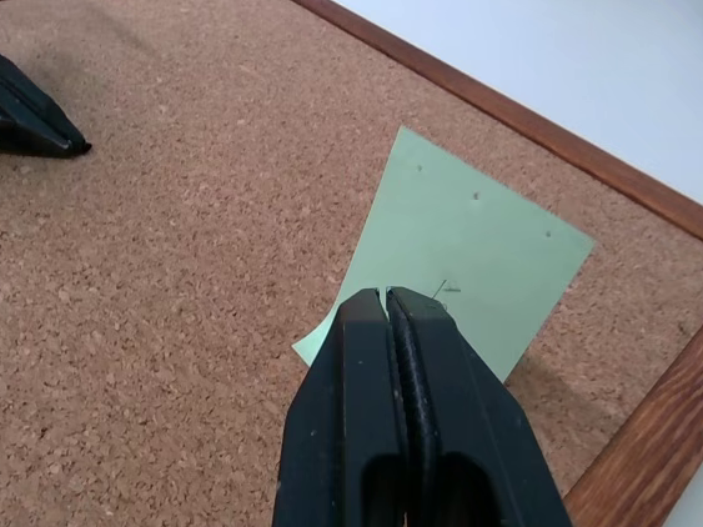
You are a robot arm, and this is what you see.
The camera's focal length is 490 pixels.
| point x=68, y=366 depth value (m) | 0.130 |
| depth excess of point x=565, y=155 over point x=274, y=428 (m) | 0.091 |
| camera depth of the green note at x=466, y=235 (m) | 0.108 |
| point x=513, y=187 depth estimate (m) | 0.199 |
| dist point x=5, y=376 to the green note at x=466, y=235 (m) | 0.124 |
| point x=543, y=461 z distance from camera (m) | 0.061 |
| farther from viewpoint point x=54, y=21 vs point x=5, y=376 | point x=54, y=21 |
